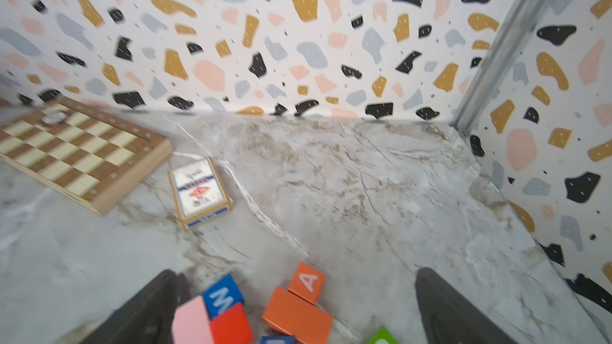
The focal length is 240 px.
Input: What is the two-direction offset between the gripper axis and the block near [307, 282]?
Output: The gripper should go 0.009 metres to the right and 0.138 metres down.
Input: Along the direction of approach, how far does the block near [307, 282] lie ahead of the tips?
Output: 0.098 metres in the pointing direction.
